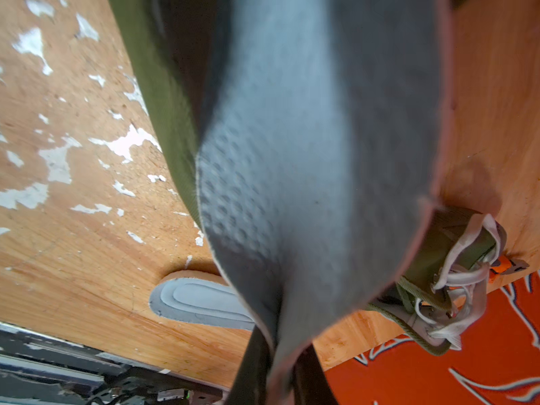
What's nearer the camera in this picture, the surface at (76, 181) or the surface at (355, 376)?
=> The surface at (76, 181)
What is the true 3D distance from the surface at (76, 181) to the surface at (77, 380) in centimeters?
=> Around 27 cm
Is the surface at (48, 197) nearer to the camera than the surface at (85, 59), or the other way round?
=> The surface at (85, 59)
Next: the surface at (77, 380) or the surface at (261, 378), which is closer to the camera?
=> The surface at (261, 378)
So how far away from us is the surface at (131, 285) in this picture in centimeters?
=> Around 21 cm
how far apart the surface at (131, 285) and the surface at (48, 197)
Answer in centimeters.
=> Around 9 cm
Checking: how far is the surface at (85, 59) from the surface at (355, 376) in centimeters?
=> Around 65 cm
